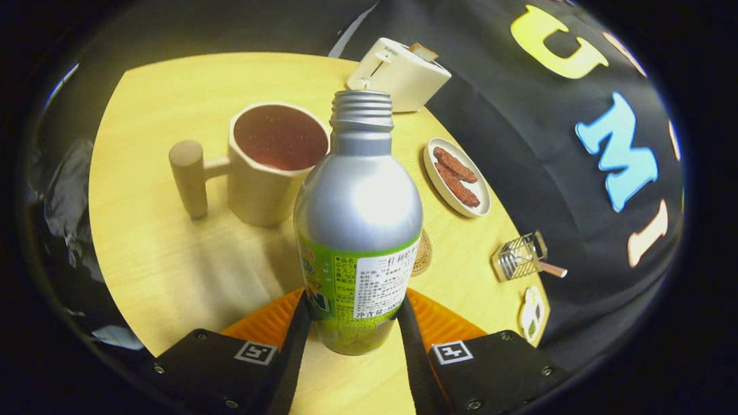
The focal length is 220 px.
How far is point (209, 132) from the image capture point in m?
0.249

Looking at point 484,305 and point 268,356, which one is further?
point 484,305

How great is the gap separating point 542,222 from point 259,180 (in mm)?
756

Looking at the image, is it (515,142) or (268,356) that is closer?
(268,356)

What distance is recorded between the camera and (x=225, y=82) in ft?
1.035

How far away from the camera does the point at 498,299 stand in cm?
33.9

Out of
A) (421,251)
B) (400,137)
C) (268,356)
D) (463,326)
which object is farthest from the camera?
(400,137)

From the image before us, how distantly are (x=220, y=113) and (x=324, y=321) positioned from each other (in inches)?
14.44

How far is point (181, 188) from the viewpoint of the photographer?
0.437ft

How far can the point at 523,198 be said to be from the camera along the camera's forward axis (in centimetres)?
58.5

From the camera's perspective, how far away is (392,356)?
204 millimetres

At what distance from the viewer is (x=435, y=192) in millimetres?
397

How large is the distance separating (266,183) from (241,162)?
0.090ft

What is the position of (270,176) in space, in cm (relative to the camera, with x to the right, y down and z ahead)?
(-7.0, -2.5, 14.9)

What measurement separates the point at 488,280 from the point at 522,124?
0.514 m

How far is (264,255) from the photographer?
214 millimetres

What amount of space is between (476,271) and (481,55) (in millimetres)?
708

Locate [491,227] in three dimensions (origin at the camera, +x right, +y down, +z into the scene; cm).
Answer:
(27.3, 5.2, 44.4)

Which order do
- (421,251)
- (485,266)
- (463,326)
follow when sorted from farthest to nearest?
(485,266)
(421,251)
(463,326)

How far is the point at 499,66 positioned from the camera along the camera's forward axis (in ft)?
1.530

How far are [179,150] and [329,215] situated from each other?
0.426 ft

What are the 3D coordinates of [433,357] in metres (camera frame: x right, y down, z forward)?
(0.027, 0.068, 0.067)

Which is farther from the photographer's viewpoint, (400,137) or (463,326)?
(400,137)
